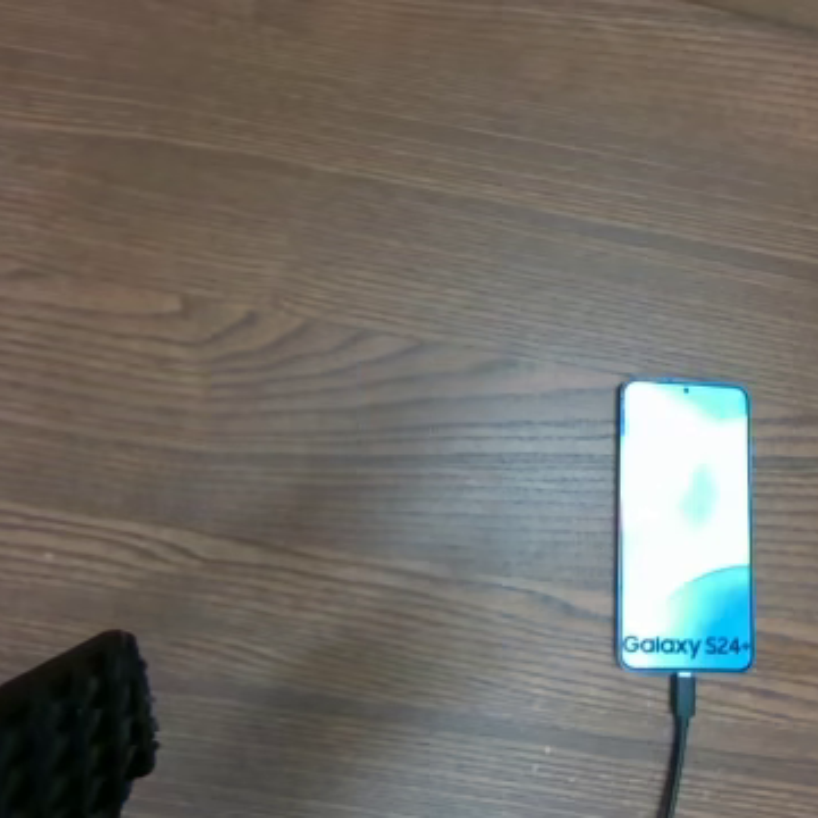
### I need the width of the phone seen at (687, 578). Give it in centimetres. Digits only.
7.4

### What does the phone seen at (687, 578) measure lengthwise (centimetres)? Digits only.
15.6

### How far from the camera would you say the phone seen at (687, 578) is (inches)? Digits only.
15.7

